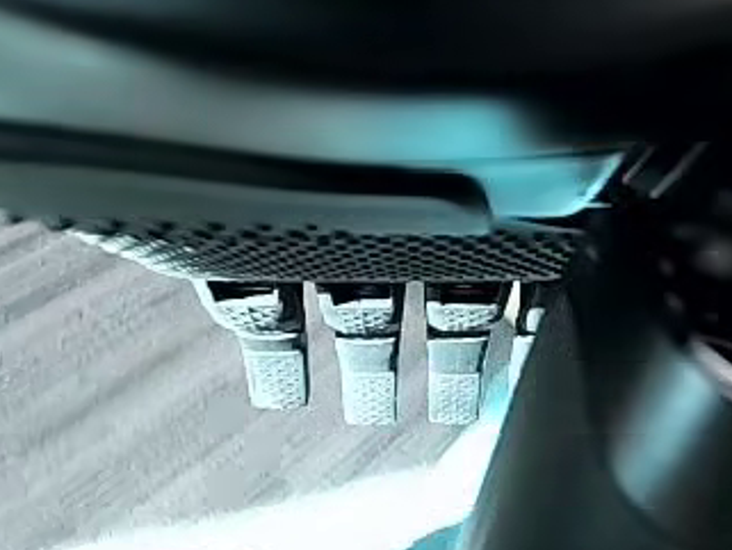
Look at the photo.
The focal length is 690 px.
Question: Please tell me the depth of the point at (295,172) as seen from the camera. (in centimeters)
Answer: 6 cm

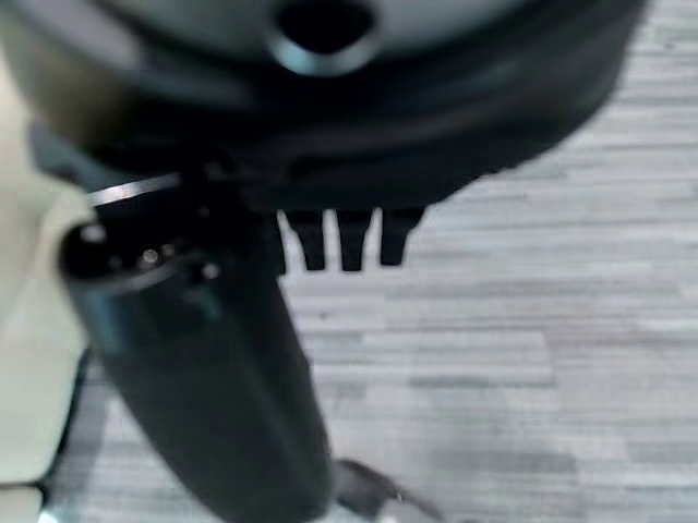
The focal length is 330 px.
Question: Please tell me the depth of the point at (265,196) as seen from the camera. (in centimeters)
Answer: 7 cm

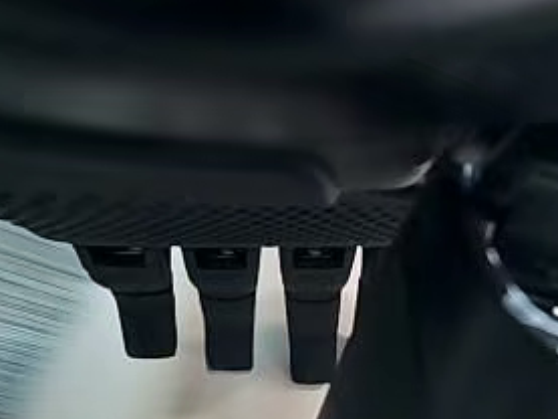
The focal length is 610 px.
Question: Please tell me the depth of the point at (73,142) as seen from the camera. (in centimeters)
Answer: 6 cm

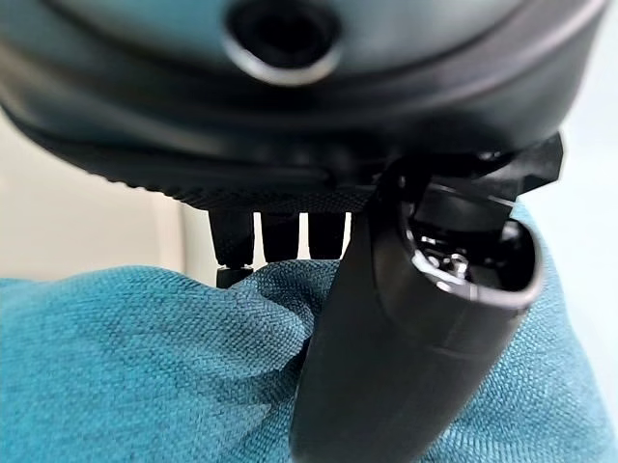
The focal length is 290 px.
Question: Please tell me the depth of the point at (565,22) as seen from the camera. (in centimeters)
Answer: 4 cm

